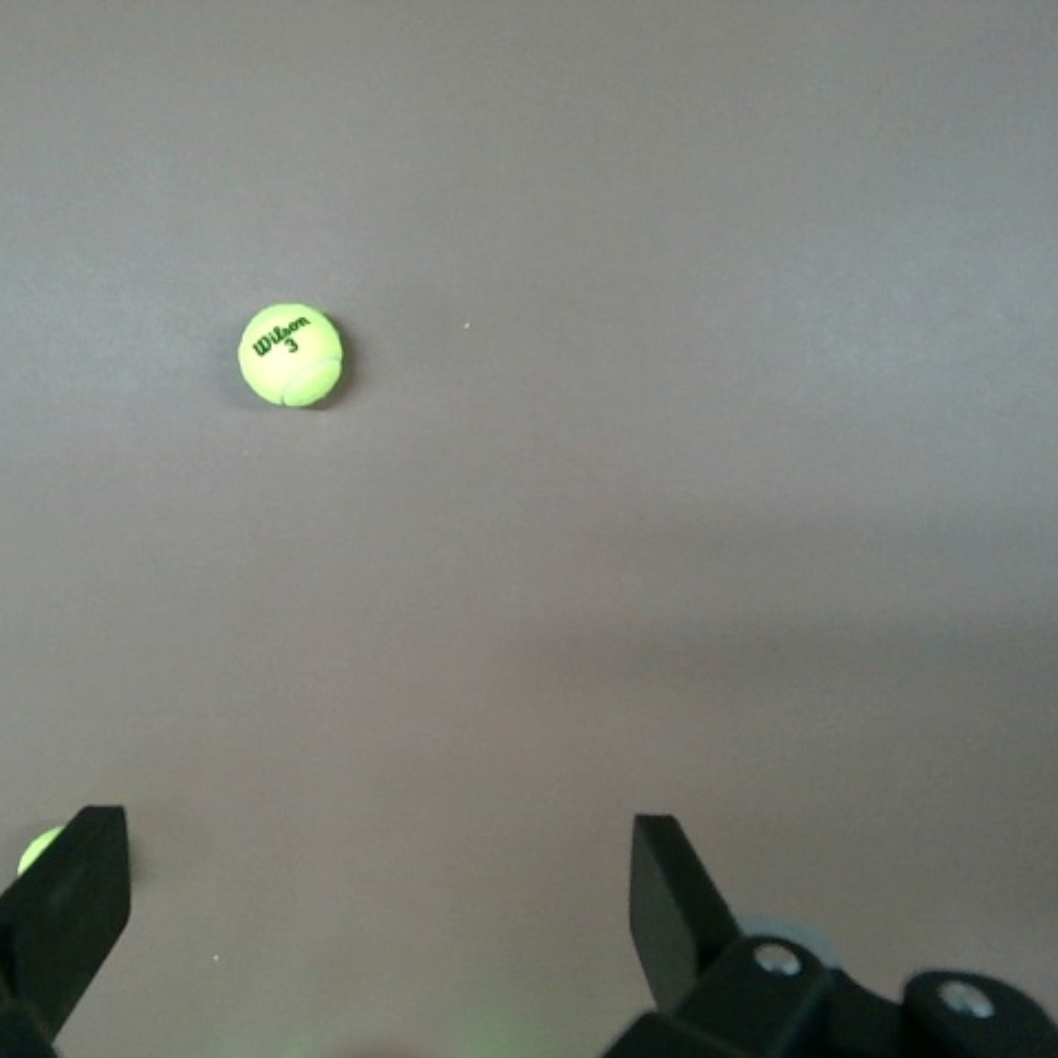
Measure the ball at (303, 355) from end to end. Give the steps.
Physical span ≈ 6.8 cm
Edge pixels: (239, 355), (342, 355)
Span in the image = 342 − 239 = 103 px
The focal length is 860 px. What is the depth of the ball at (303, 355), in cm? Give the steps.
Distance from the camera = focal length × physical span / span in the image = 860 × 6.8 / 103 = 56.8 cm
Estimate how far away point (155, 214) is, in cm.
59.8
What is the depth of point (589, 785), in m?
0.652
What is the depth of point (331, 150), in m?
0.591
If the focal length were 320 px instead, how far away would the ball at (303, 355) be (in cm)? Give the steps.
Distance from the camera = focal length × physical span / span in the image = 320 × 6.8 / 103 = 21.1 cm
